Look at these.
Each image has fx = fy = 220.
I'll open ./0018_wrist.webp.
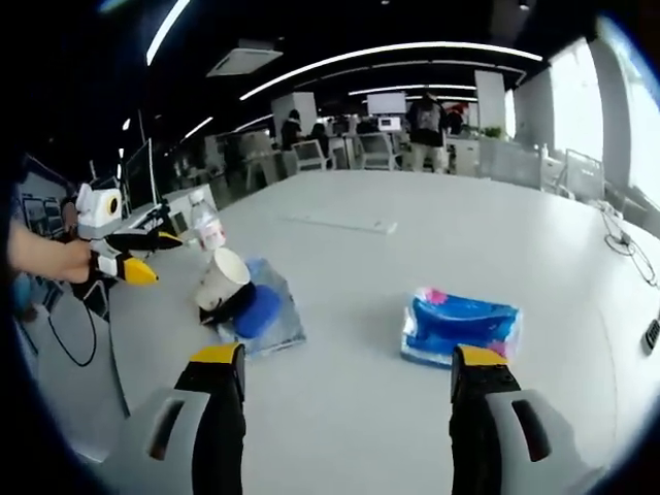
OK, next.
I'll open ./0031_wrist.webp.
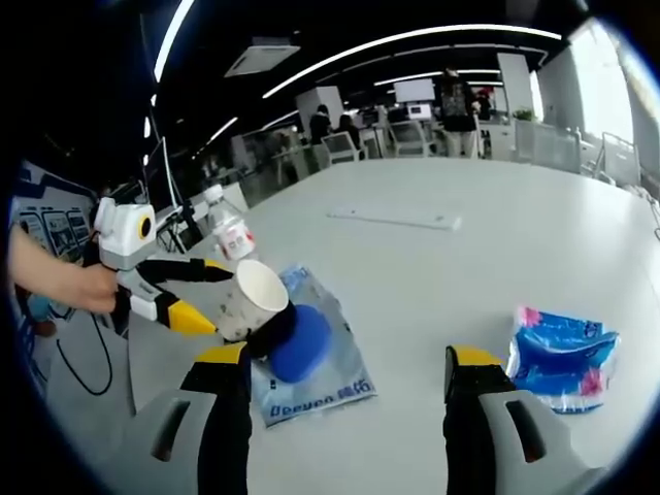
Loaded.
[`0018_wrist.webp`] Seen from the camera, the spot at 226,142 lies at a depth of 4.05 m.
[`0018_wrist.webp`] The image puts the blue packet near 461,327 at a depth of 0.21 m.
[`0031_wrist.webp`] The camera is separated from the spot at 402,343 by 0.20 m.
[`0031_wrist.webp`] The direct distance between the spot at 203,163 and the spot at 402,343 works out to 5.16 m.
